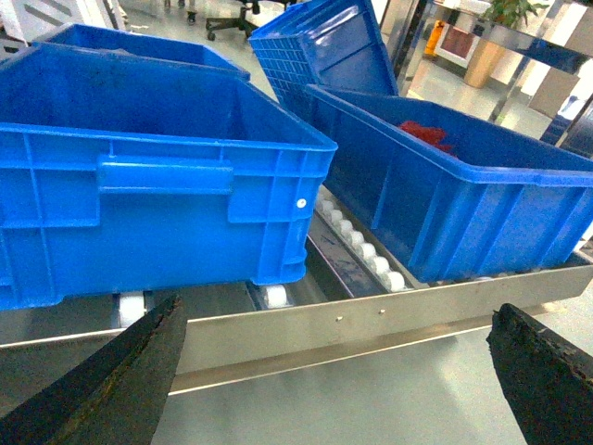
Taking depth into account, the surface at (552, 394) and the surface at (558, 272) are 22.0 inches apart.
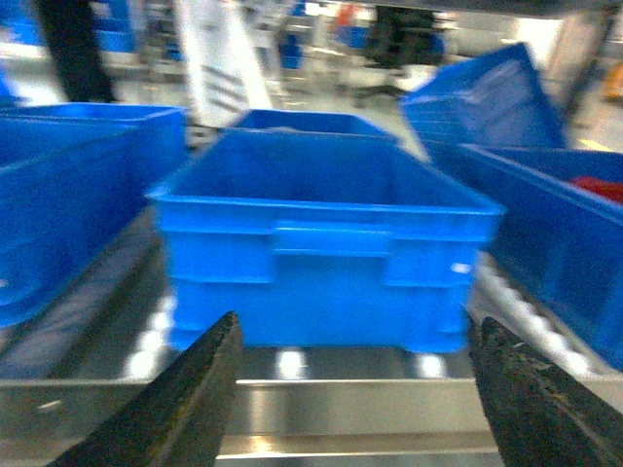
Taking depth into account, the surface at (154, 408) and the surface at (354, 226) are 11.2 inches apart.
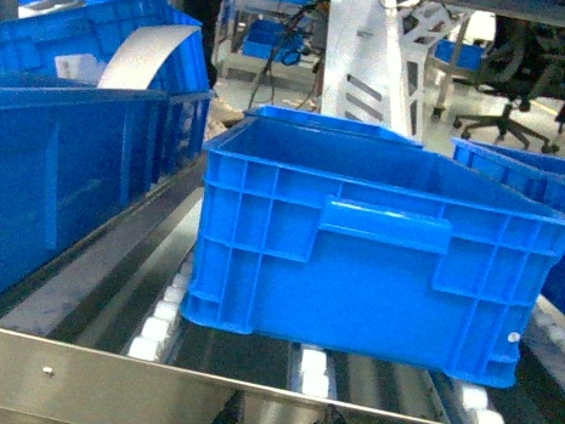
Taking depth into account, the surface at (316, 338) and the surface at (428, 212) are 6.0 inches apart.
